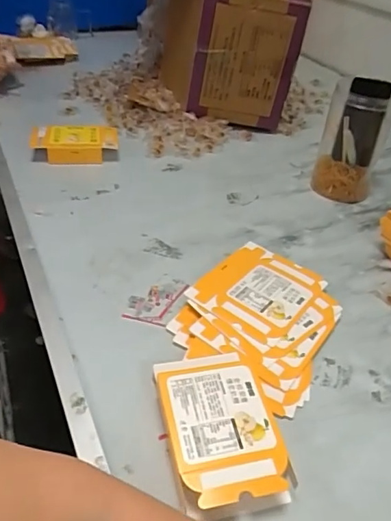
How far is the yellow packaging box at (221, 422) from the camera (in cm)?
46.9
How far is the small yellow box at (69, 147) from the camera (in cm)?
94.6
